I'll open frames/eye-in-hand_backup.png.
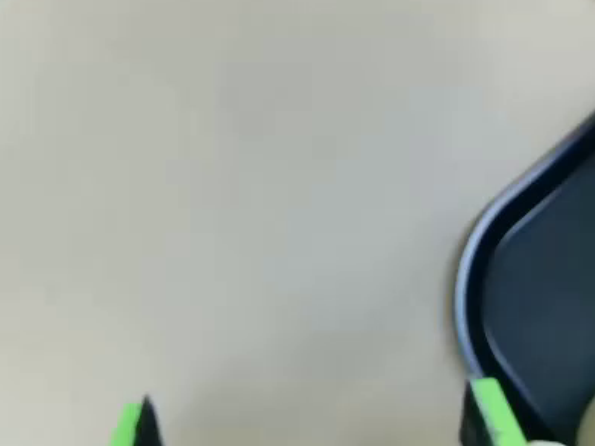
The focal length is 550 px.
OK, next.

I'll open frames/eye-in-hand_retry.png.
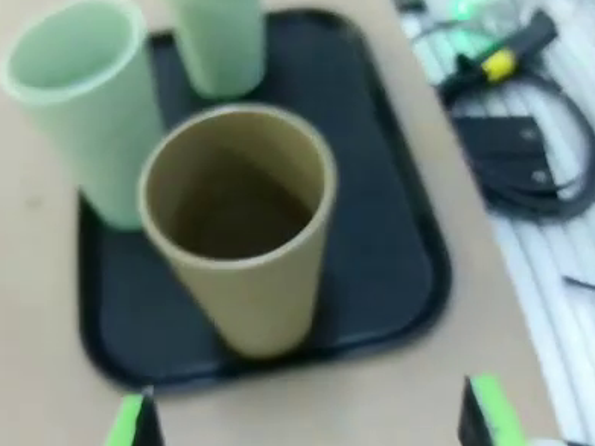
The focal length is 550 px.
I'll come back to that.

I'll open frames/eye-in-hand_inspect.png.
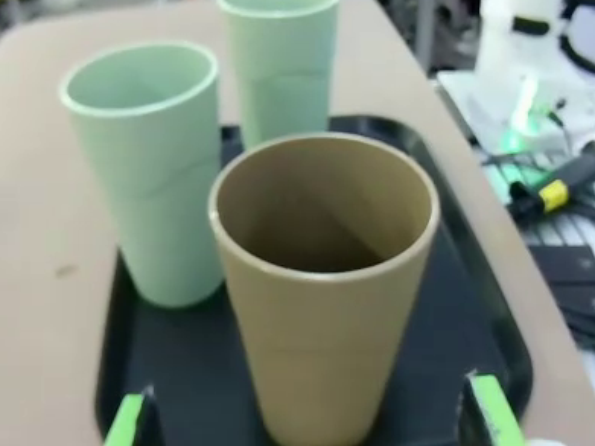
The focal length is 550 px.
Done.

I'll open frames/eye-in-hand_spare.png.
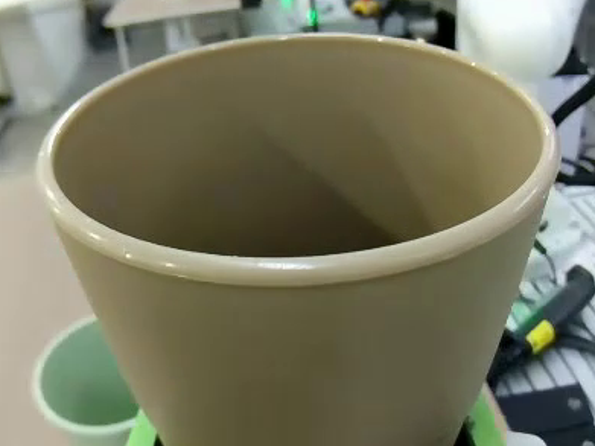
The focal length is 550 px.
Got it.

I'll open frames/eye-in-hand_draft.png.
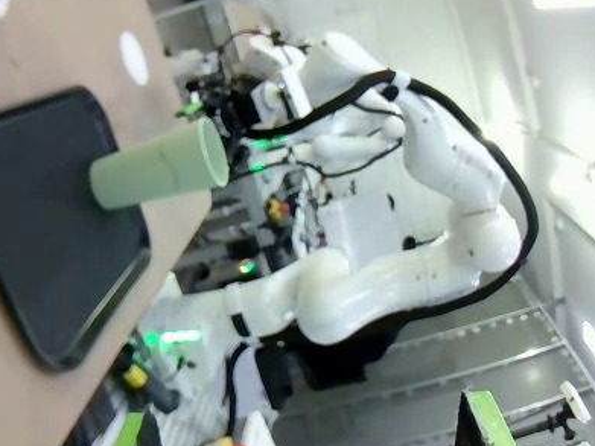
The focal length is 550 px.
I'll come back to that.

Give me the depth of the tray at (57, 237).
From the lens, the tray at (57, 237) is about 0.564m away.
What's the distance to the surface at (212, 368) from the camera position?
From where the picture was taken, the surface at (212, 368) is about 1.107m away.
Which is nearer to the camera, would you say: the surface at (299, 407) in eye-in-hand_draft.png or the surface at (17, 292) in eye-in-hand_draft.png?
Of the surface at (299, 407) in eye-in-hand_draft.png and the surface at (17, 292) in eye-in-hand_draft.png, the lower depth value goes to the surface at (17, 292) in eye-in-hand_draft.png.
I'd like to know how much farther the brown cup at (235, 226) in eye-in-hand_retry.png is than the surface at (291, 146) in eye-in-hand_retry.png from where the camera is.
With the surface at (291, 146) in eye-in-hand_retry.png set to zero depth, the brown cup at (235, 226) in eye-in-hand_retry.png sits at 0.064m.
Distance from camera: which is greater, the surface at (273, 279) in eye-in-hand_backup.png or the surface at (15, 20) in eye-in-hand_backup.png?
Comparing how far the surface at (273, 279) in eye-in-hand_backup.png and the surface at (15, 20) in eye-in-hand_backup.png are from the camera, the farther is the surface at (15, 20) in eye-in-hand_backup.png.
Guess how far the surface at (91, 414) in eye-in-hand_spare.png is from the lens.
The surface at (91, 414) in eye-in-hand_spare.png appears at a camera distance of 0.319m.
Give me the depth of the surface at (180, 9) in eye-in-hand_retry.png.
The camera is separated from the surface at (180, 9) in eye-in-hand_retry.png by 0.389m.
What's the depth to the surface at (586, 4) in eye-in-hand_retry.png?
In camera coordinates, the surface at (586, 4) in eye-in-hand_retry.png has a depth of 0.769m.
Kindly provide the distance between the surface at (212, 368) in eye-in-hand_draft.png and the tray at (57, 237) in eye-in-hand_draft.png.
The straight-line distance between the surface at (212, 368) in eye-in-hand_draft.png and the tray at (57, 237) in eye-in-hand_draft.png is 0.618m.
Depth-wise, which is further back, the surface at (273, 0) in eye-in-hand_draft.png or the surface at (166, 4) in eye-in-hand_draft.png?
Comparing how far the surface at (273, 0) in eye-in-hand_draft.png and the surface at (166, 4) in eye-in-hand_draft.png are from the camera, the farther is the surface at (273, 0) in eye-in-hand_draft.png.
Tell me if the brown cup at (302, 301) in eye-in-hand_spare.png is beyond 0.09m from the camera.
no
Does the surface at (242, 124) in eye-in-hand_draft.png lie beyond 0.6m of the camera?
yes
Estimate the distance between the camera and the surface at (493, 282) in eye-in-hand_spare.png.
The camera sees the surface at (493, 282) in eye-in-hand_spare.png at a depth of 0.072m.
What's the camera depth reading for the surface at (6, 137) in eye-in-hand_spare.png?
The depth at the surface at (6, 137) in eye-in-hand_spare.png is 3.185m.
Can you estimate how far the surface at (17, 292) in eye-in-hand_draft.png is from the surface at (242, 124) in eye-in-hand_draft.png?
The Euclidean distance from the surface at (242, 124) in eye-in-hand_draft.png to the surface at (17, 292) in eye-in-hand_draft.png measures 0.457m.
